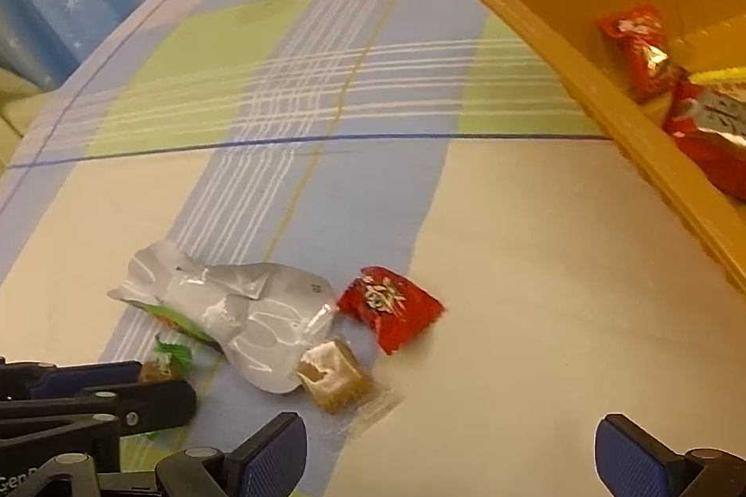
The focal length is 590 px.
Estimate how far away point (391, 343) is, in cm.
21.3
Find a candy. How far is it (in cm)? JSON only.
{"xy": [383, 300], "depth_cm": 21.5}
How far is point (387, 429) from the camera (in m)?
0.20
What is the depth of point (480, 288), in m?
0.23
